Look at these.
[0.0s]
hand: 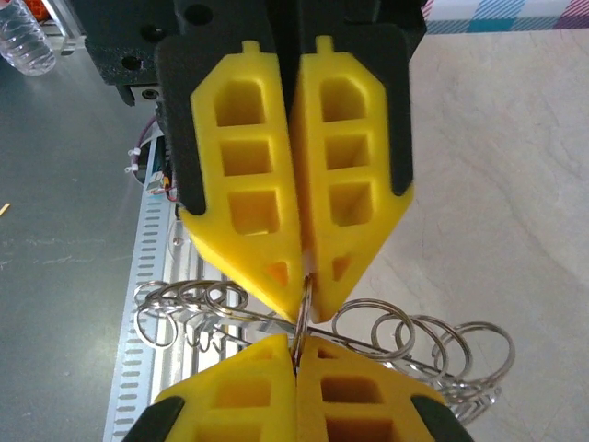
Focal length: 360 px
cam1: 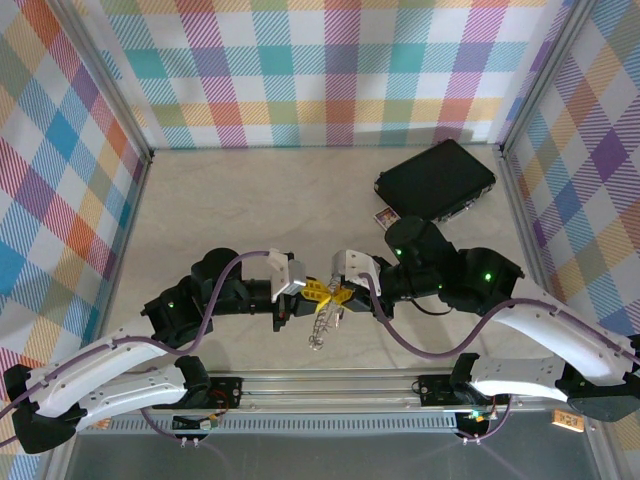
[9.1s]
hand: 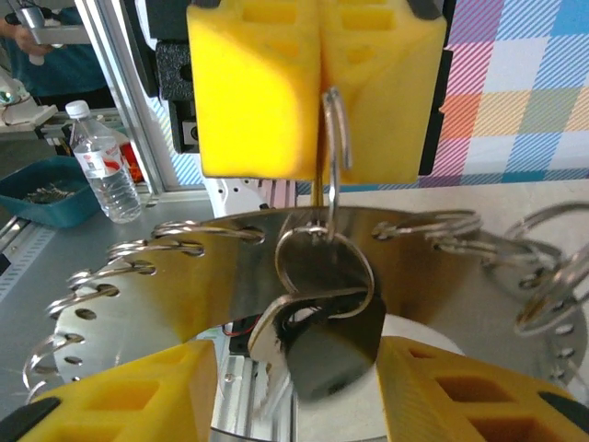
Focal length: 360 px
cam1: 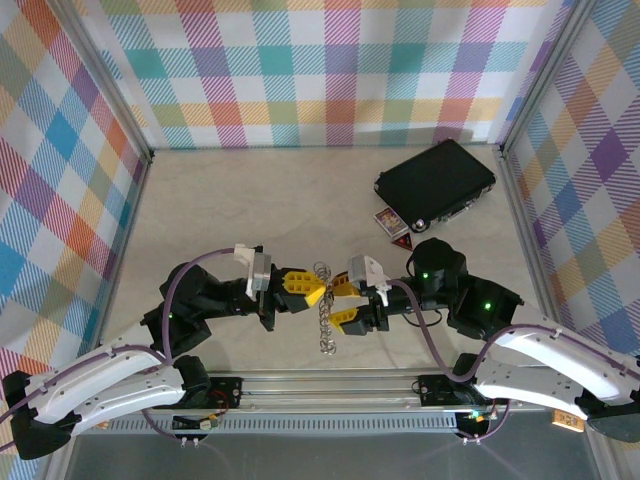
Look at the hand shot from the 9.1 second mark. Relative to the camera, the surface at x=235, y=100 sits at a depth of 2.5 inches.
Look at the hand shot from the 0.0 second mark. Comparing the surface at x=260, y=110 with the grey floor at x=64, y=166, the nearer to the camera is the surface at x=260, y=110.
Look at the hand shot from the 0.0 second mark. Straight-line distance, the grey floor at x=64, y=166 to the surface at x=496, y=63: 27.6 inches.
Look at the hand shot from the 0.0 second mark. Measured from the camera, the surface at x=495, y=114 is 21.7 inches away.
